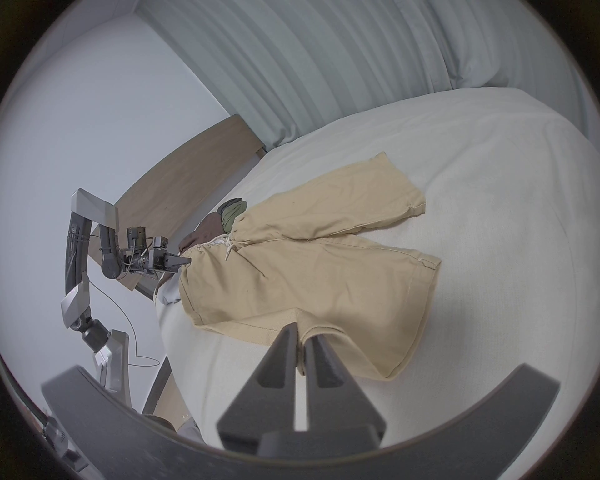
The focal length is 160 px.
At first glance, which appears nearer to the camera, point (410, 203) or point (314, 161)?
point (410, 203)

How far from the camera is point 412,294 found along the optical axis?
0.134 m

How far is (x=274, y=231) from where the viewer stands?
30.4 centimetres

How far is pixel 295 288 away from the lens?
21.2 cm

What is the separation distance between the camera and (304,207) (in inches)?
12.91

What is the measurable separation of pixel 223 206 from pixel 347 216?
0.576 m

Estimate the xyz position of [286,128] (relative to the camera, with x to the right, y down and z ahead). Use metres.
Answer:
(-0.107, -0.924, 1.156)

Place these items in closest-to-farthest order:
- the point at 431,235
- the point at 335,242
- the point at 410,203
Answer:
the point at 431,235 → the point at 410,203 → the point at 335,242

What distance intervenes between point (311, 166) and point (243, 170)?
91.2 cm

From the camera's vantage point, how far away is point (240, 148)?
3.857 feet

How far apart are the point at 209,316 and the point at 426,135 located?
2.055 feet

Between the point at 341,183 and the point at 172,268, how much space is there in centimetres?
46.6

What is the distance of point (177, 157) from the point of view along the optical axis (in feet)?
2.766

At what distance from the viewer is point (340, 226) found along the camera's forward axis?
235 mm

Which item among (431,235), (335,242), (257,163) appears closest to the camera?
(431,235)

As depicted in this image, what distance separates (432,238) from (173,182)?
122.8 centimetres

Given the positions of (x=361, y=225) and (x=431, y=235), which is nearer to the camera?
(x=431, y=235)

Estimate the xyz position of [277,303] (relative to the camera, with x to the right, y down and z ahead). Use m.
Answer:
(-0.031, 0.086, 0.214)

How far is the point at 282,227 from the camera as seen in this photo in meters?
0.290

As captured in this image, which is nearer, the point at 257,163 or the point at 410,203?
the point at 410,203

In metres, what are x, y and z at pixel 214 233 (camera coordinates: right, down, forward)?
(-0.300, -0.028, 0.532)

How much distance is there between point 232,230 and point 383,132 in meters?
0.563

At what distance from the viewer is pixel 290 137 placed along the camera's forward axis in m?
1.203
